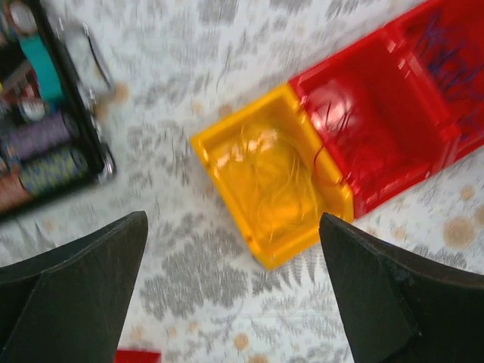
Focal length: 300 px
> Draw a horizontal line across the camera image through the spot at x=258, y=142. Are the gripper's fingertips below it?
yes
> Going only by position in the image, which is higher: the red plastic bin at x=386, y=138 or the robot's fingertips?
the red plastic bin at x=386, y=138
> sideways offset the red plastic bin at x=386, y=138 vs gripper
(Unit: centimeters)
right: 19.4 cm
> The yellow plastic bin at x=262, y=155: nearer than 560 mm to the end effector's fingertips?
yes
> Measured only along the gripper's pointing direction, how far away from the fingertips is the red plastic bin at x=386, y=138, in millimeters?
210 mm
